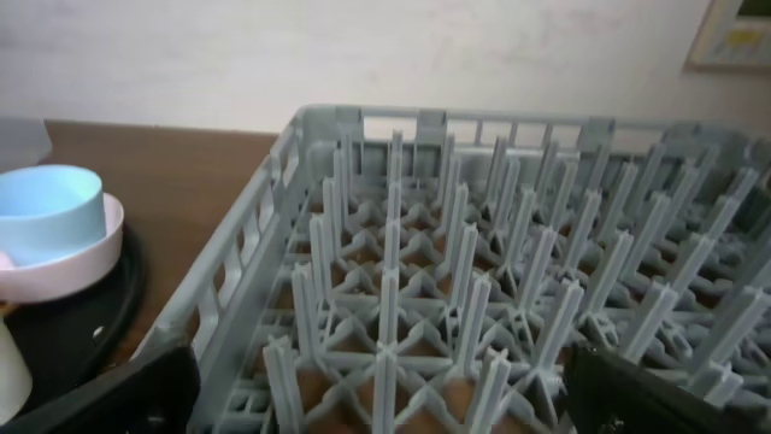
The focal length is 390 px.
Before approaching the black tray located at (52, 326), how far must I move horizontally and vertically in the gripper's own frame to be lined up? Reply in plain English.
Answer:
To center the black tray located at (52, 326) on the tool axis, the gripper moves 26.0cm to the left and 13.3cm down.
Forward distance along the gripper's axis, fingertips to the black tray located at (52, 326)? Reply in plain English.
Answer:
About 16.7cm, forward only.
